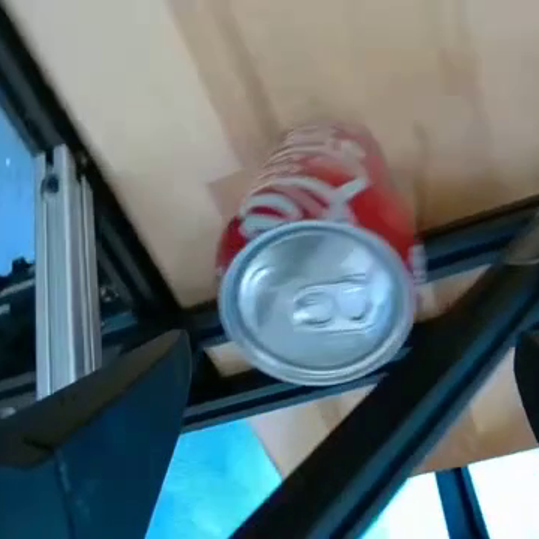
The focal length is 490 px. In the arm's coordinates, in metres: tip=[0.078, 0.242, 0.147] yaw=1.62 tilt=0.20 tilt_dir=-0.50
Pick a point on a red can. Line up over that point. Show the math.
Red can: pixel (318, 285)
Spot straight below the gripper: (367, 276)
Offset right in the image: about -0.014 m
Offset up in the image: about -0.003 m
Image right, in the arm's axes = (cos(yaw), sin(yaw)) = (cos(1.62), sin(1.62)) = (-0.049, 0.999)
Image up, in the arm's axes = (-sin(yaw), cos(yaw)) = (-0.999, -0.049)
Move = offset right * image right + offset up * image up = -0.014 * (-0.049, 0.999) + (-0.003) * (-0.999, -0.049) = (0.004, -0.014) m
Target = tip + move = (0.078, 0.242) + (0.004, -0.014) = (0.082, 0.228) m
Distance to move = sqrt(0.004^2 + (-0.014)^2) = 0.015 m
Already lined up (within 0.02 m)? 0.015 < 0.02, so yes
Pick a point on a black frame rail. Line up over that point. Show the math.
Black frame rail: pixel (439, 373)
Spot straight below the gripper: (367, 276)
Offset right in the image: about 0.025 m
Offset up in the image: about -0.038 m
Image right, in the arm's axes = (cos(yaw), sin(yaw)) = (cos(1.62), sin(1.62)) = (-0.049, 0.999)
Image up, in the arm's axes = (-sin(yaw), cos(yaw)) = (-0.999, -0.049)
Move = offset right * image right + offset up * image up = 0.025 * (-0.049, 0.999) + (-0.038) * (-0.999, -0.049) = (0.037, 0.027) m
Target = tip + move = (0.078, 0.242) + (0.037, 0.027) = (0.115, 0.269) m
Distance to move = sqrt(0.037^2 + 0.027^2) = 0.046 m
Already lined up (within 0.02 m)? 0.046 >= 0.02, so no
